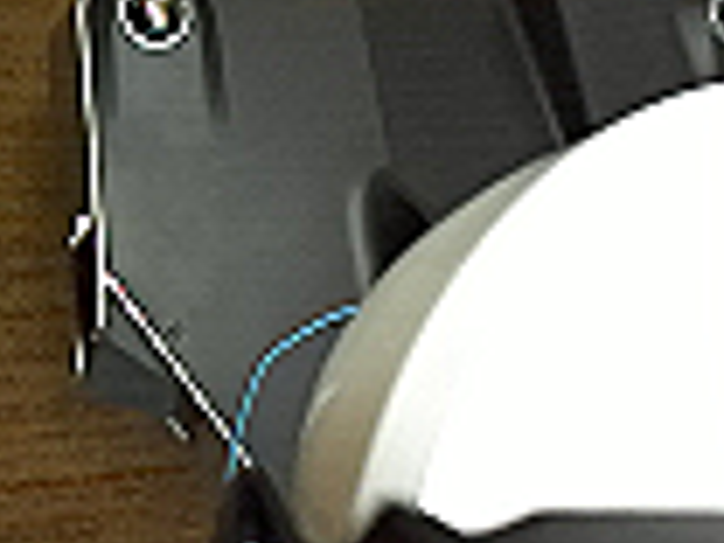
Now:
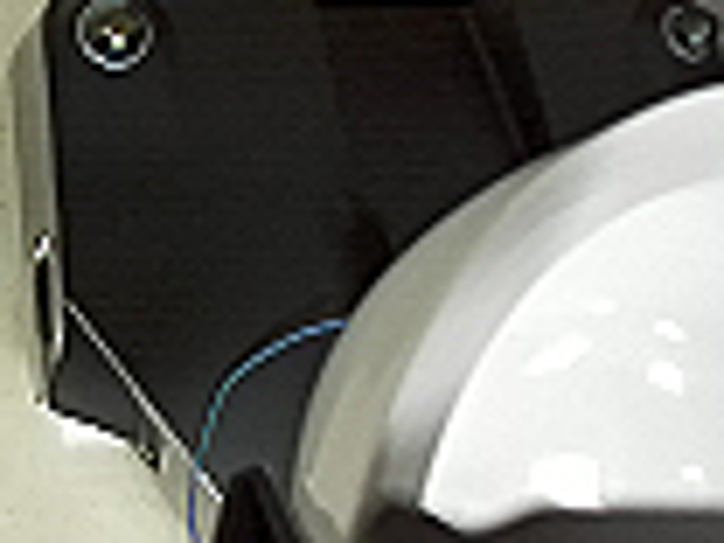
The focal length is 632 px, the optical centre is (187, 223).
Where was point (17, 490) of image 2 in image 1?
out of view
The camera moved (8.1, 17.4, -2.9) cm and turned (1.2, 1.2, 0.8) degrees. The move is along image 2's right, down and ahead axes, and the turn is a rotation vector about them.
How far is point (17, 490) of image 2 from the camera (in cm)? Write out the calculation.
In image 1: out of view, so can't triangulate
Estimated depth ~ 70.0 cm
